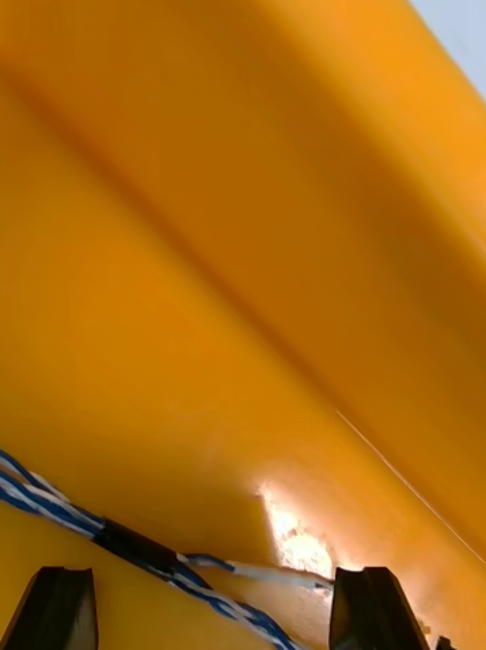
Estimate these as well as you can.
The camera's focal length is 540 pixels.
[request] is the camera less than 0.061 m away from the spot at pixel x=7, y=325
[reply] no
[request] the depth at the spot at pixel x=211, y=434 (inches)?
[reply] Looks like 4.7 in.
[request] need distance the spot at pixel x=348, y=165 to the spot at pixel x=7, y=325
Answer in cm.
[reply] Close to 7.3 cm.
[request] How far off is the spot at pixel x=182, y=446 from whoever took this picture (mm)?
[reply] Estimated at 116 mm.
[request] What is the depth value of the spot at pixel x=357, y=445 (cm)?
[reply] The spot at pixel x=357, y=445 sits about 13.2 cm away.
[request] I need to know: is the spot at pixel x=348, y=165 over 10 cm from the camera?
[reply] no
